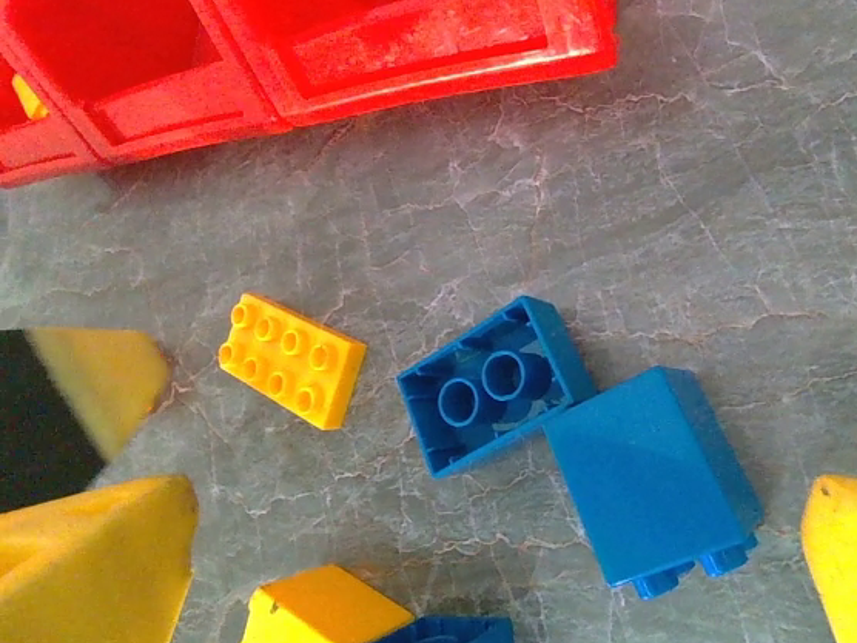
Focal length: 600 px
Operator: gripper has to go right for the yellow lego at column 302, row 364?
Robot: No.
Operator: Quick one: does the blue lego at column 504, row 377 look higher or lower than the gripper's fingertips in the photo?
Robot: In the photo, the blue lego at column 504, row 377 appears higher than the gripper's fingertips.
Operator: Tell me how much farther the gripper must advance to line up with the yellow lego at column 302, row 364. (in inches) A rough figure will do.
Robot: 4 inches from the fingertips.
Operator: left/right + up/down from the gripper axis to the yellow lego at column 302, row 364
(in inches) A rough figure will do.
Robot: You'd move 3 inches to the left and 2 inches down.
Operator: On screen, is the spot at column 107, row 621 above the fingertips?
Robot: No.
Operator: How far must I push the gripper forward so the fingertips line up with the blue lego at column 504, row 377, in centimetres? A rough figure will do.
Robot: Looks like 7 centimetres.
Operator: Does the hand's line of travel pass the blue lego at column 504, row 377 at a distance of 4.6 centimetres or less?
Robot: Yes.
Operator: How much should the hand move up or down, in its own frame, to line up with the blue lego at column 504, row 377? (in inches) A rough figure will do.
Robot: The gripper's vertical error to the blue lego at column 504, row 377, expressed in its own frame, is 1 inch down.
